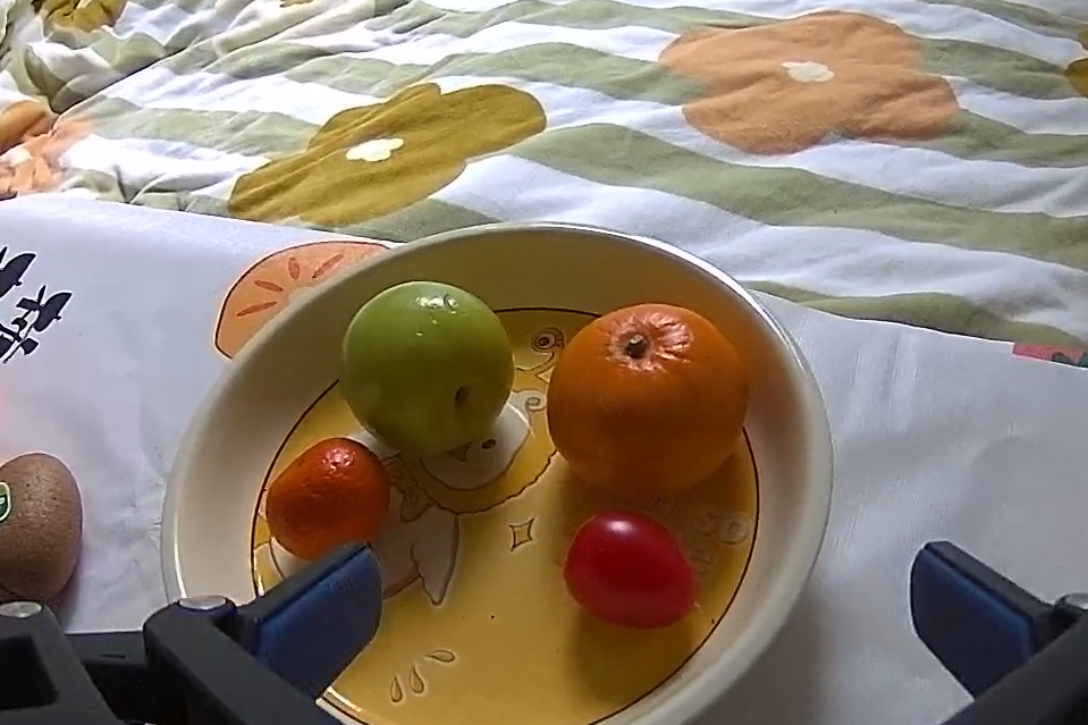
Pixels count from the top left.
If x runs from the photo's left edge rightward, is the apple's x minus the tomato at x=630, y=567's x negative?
yes
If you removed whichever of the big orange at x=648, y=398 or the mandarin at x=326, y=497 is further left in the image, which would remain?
the big orange
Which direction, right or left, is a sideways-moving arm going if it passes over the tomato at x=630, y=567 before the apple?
left
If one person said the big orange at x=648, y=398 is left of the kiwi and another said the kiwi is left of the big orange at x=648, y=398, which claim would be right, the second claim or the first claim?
the second claim
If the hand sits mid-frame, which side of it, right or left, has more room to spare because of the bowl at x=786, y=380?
left
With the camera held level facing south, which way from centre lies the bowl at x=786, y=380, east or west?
west
